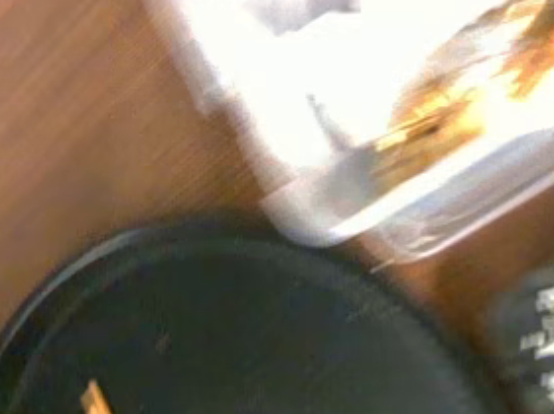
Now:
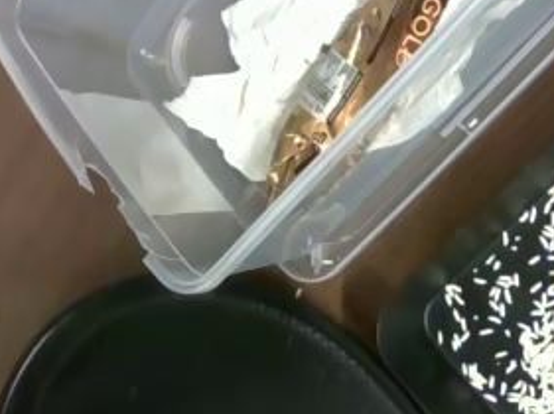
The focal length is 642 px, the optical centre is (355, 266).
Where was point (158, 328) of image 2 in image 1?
[215, 275]
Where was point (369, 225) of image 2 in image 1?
[484, 209]
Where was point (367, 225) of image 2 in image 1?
[482, 208]
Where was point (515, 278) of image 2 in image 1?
out of view
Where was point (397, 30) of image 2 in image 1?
out of view
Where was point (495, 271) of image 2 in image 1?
out of view
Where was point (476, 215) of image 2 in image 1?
out of view
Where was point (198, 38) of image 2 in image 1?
out of view
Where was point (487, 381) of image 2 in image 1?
out of view
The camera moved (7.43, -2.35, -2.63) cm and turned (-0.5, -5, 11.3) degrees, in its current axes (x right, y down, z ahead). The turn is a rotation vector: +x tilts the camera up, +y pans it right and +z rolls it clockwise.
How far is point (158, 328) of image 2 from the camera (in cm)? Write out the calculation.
Match in image 1: (215, 275)
Lens distortion: small
Corrected for the turn = (215, 275) rotated by (0.5, 5, -11.3) degrees = (276, 291)
Disparity in x = 276 - 158 = 118 px
Pixels from centre = 276 - 355 = -79 px
Depth = (focal length * move right - pixels from centre * move ahead) / disparity = (642 * 7.43 - (-79) * (-2.63)) / 118 = (4770.06 - 207.77) / 118 = 4562.29 / 118 = 38.7 cm
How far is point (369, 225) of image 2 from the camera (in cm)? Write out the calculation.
Match in image 1: (484, 209)
Lens distortion: small
Corrected for the turn = (484, 209) rotated by (0.5, 5, -11.3) degrees = (529, 172)
Disparity in x = 529 - 369 = 160 px
Pixels from centre = 529 - 355 = 174 px
Depth = (focal length * move right - pixels from centre * move ahead) / disparity = (642 * 7.43 - 174 * (-2.63)) / 160 = (4770.06 - (-457.62)) / 160 = 5227.68 / 160 = 32.7 cm
